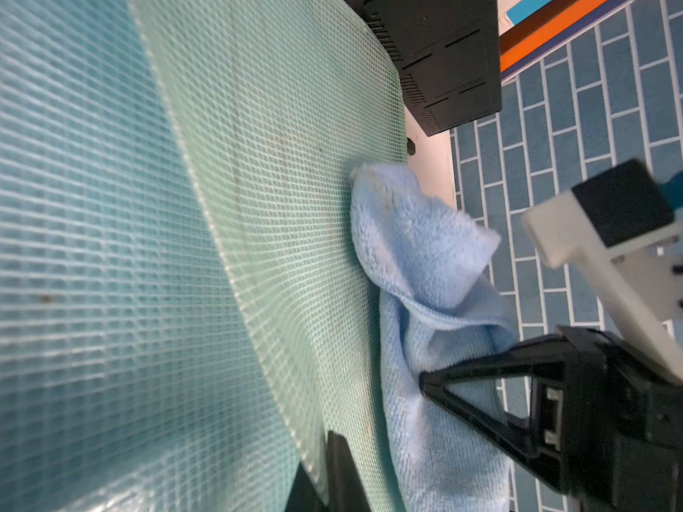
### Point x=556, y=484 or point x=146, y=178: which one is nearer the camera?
point x=146, y=178

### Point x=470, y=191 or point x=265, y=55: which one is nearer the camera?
point x=265, y=55

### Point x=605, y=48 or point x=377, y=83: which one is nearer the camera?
point x=377, y=83

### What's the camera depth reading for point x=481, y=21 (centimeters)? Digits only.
23.4

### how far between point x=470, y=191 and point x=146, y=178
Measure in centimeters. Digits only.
69.2

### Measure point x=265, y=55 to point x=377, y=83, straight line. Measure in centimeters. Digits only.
13.8

